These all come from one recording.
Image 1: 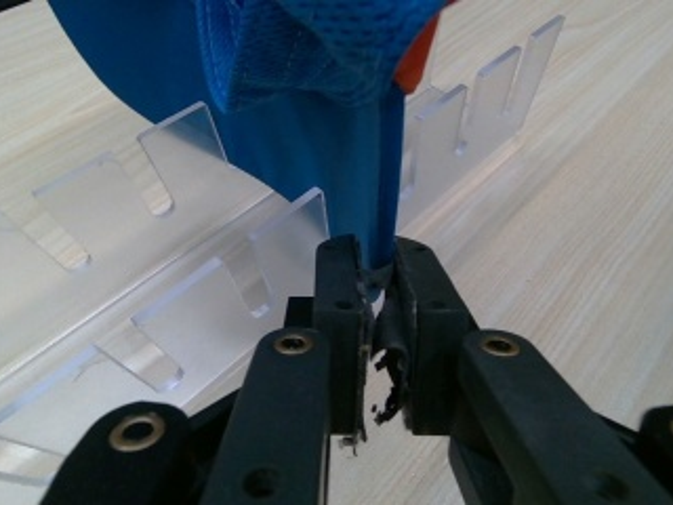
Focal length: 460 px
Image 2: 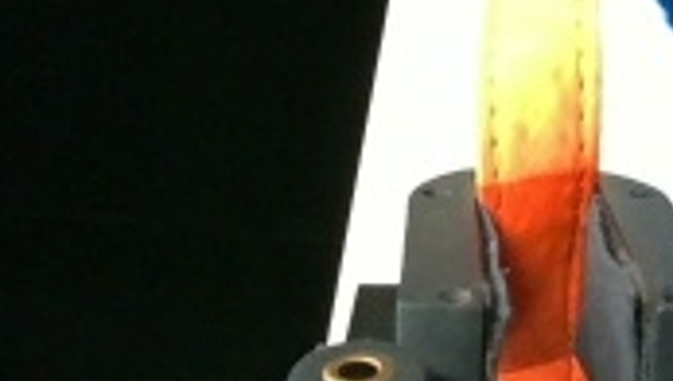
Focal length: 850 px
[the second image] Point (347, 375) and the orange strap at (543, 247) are 41 mm apart.
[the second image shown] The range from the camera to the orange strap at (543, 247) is 106 mm.
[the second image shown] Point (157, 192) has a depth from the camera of 1145 mm.
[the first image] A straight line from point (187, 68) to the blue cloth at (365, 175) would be 108 mm long.
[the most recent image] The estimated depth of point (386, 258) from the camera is 558 mm.
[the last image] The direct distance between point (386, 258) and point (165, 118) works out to 640 mm.
